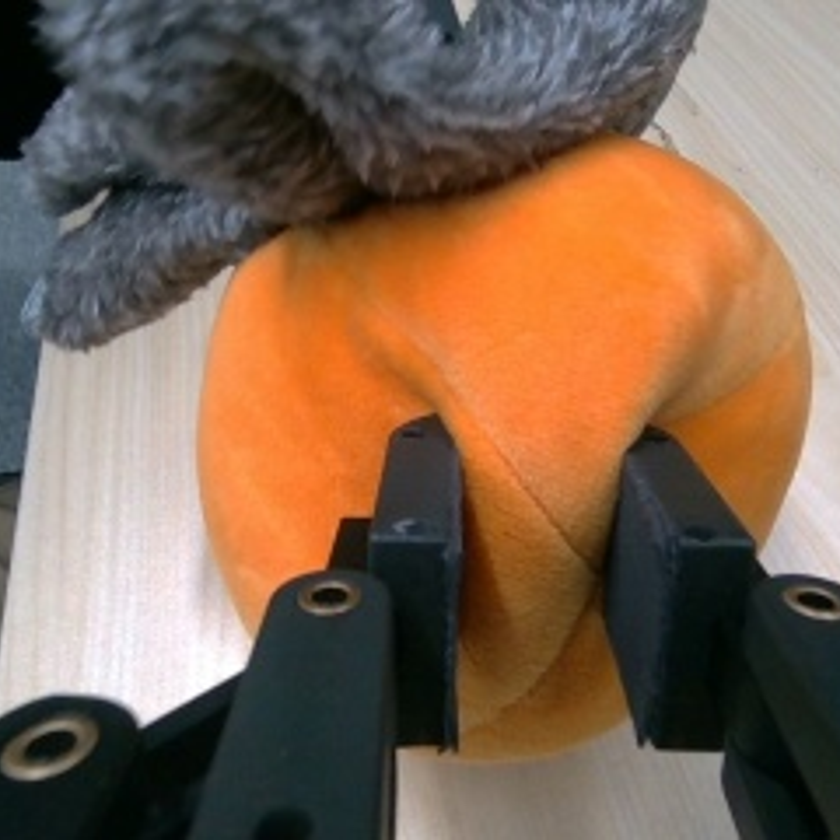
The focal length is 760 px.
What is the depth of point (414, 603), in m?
0.073
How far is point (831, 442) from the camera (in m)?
0.236
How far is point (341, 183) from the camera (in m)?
0.100
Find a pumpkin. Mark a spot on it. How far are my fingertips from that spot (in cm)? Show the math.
Where the fingertips would meet: pixel (511, 464), depth ≈ 11.2 cm
Pumpkin: pixel (561, 306), depth ≈ 9.1 cm
Ahead = object depth − fingertip depth = 9.1 − 11.2 = -2.1 cm
Right of the fingertips ≈ 0.4 cm
Down from the fingertips ≈ -2.0 cm
Distance = √(ahead² + right² + down²) = √((-2.1)² + 0.4² + (-2.0)²) = 2.9 cm
